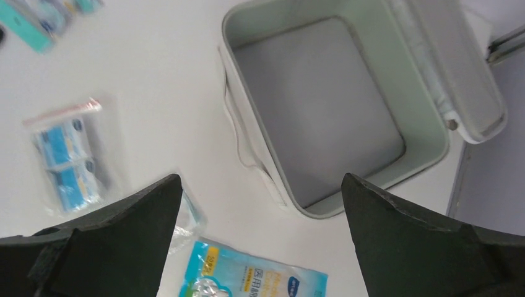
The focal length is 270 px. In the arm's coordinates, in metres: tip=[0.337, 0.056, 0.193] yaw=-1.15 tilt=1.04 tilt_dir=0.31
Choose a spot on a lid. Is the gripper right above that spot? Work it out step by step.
Lid: pixel (456, 75)
Going straight down, the gripper lands at: (234, 182)
Offset right in the image ≈ 0.266 m
Offset up in the image ≈ 0.129 m
Image right, in the arm's axes = (cos(yaw), sin(yaw)) = (cos(-1.15), sin(-1.15)) = (0.408, -0.913)
Image up, in the arm's axes = (-sin(yaw), cos(yaw)) = (0.913, 0.408)
Move = offset right * image right + offset up * image up = 0.266 * (0.408, -0.913) + 0.129 * (0.913, 0.408) = (0.226, -0.190) m
Goal = tip + move = (0.337, 0.056) + (0.226, -0.190) = (0.563, -0.134) m
Length of the move = sqrt(0.226^2 + (-0.190)^2) = 0.295 m
Lined up (within 0.02 m)? 0.295 >= 0.02, so no
